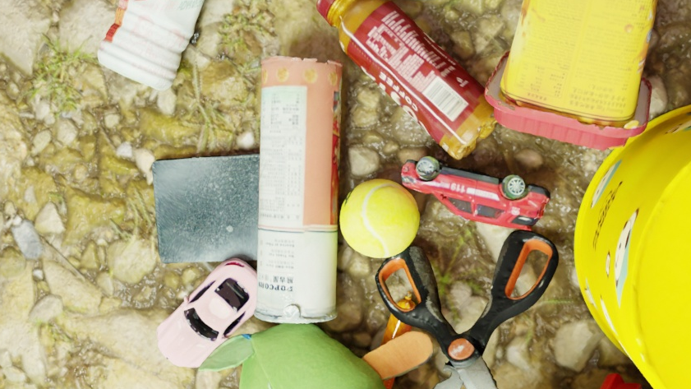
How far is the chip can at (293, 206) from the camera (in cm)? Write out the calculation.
Edge pixels: (302, 58), (295, 322)
Real size across the view ≈ 22.2 cm
Size in pixels = √((302 − 295)² + (322 − 58)²) = 264 px
Focal length ≈ 750 px
Distance from the camera = focal length × real size ÷ size in pixels = 750 × 22.2 ÷ 264 = 63.1 cm
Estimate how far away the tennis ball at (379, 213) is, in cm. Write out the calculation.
Edge pixels: (338, 219), (419, 219)
Real size across the view ≈ 6.7 cm
Size in pixels = 419 − 338 = 81 px
Distance from the camera = focal length × real size ÷ size in pixels = 750 × 6.7 ÷ 81 = 62.0 cm
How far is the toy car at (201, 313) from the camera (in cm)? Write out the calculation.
Edge pixels: (166, 358), (254, 270)
Real size across the view ≈ 11.2 cm
Size in pixels = √((254 − 166)² + (358 − 270)²) = 124 px
Distance from the camera = focal length × real size ÷ size in pixels = 750 × 11.2 ÷ 124 = 67.7 cm
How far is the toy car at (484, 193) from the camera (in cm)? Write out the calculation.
Edge pixels: (400, 176), (545, 207)
Real size across the view ≈ 11.9 cm
Size in pixels = √((545 − 400)² + (207 − 176)²) = 148 px
Distance from the camera = focal length × real size ÷ size in pixels = 750 × 11.9 ÷ 148 = 60.3 cm
